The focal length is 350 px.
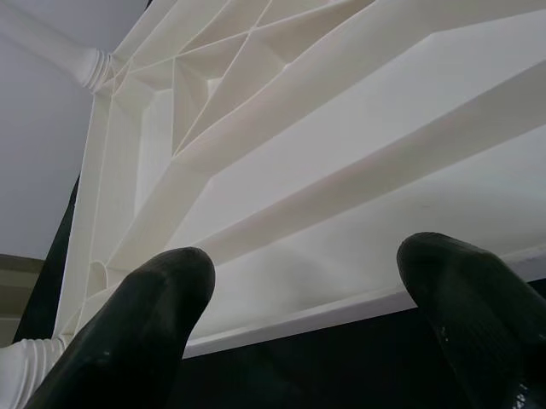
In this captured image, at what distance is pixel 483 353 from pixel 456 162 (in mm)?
80

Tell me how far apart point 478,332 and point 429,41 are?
0.127m

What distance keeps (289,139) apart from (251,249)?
0.061 m

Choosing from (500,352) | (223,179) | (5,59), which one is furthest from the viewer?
(5,59)

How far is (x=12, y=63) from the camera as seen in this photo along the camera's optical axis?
0.408 m

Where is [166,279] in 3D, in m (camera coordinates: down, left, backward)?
(0.016, 0.024, -0.074)

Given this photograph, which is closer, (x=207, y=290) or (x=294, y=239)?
(x=207, y=290)

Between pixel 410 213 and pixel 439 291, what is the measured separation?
0.180 ft

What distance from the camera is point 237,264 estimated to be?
18.1cm

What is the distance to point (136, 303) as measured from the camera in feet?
0.218

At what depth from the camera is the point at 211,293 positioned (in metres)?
0.099

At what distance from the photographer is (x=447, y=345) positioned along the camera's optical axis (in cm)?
7.9

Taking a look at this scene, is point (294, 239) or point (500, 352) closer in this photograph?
point (500, 352)

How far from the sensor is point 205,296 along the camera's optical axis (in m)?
0.093

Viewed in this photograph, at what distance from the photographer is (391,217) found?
136mm

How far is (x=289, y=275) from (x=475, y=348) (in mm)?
97

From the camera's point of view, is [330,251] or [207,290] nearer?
[207,290]

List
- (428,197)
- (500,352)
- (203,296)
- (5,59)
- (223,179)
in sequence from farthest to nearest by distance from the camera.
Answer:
(5,59) > (223,179) > (428,197) > (203,296) > (500,352)

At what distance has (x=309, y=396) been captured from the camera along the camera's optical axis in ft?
0.472

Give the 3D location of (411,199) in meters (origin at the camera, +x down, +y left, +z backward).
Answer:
(-0.002, -0.052, -0.134)

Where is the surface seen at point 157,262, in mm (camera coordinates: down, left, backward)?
(13, 28, -80)

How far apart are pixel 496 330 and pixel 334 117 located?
12.5 cm

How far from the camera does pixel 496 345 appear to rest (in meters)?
0.062
